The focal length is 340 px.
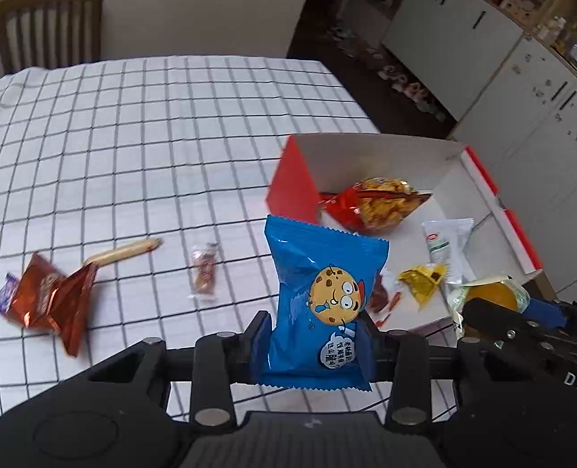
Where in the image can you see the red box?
(293,182)

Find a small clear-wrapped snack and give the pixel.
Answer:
(205, 271)

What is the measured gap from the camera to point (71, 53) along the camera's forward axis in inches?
32.62

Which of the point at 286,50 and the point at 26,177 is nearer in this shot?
the point at 26,177

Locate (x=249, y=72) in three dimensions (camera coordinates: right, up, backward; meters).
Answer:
(-0.072, 0.281, -0.536)

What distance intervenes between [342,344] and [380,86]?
237.7cm

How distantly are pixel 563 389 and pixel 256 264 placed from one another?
1.015 ft

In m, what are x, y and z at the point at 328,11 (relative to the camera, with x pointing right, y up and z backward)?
(0.325, 2.035, -2.560)

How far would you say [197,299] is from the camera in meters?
0.309

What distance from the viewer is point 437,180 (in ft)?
1.519

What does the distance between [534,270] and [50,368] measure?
52.5 cm

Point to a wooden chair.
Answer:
[51,25]

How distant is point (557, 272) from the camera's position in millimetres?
1375

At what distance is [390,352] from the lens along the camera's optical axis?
0.099 meters

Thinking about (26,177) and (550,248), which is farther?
(550,248)

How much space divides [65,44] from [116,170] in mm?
881

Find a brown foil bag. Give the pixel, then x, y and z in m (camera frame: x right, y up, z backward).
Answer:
(55, 298), at (-0.192, -0.051, -0.223)

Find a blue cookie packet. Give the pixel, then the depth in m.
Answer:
(324, 298), 0.135 m

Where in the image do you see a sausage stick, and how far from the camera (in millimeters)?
[127, 249], 307 millimeters

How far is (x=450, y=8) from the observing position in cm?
158.1

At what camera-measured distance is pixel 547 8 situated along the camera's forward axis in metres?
1.052

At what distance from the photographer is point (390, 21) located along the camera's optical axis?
6.816 feet

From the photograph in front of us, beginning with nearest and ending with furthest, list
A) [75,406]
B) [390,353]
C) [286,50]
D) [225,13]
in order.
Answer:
[75,406], [390,353], [225,13], [286,50]
